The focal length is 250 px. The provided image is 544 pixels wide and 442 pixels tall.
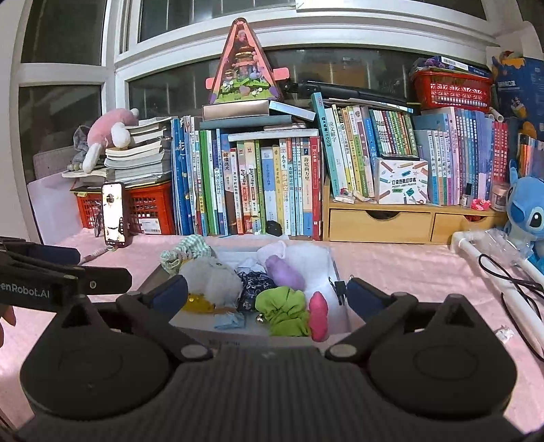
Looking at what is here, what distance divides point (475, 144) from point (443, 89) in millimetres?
149

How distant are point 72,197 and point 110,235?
0.806 feet

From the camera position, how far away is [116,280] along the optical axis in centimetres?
14.7

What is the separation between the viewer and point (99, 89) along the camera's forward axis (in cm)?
67.6

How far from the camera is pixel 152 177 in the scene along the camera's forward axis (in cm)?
53.1

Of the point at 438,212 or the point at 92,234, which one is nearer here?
the point at 438,212

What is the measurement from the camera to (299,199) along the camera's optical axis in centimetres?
57.6

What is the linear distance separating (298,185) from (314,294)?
31.1 cm

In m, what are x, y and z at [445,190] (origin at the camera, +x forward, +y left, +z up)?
(0.469, -0.386, 0.065)

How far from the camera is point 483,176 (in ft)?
1.486

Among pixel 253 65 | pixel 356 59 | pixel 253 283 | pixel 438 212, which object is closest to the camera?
pixel 253 283

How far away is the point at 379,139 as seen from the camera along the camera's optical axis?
51.8cm

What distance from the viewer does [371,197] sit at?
21.84 inches

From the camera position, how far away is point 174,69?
72.8 cm

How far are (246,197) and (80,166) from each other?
505 millimetres

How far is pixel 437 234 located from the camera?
483mm

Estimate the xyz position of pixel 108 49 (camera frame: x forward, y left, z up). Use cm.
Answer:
(62.7, 59.7, 62.2)

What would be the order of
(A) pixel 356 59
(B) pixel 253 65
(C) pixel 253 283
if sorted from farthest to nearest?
(A) pixel 356 59, (B) pixel 253 65, (C) pixel 253 283

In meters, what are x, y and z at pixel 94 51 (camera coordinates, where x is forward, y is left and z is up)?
(0.598, 0.645, 0.614)

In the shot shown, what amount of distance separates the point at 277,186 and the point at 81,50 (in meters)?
0.847

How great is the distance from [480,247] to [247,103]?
586 millimetres

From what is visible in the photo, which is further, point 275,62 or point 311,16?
point 275,62

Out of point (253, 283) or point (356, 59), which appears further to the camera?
point (356, 59)
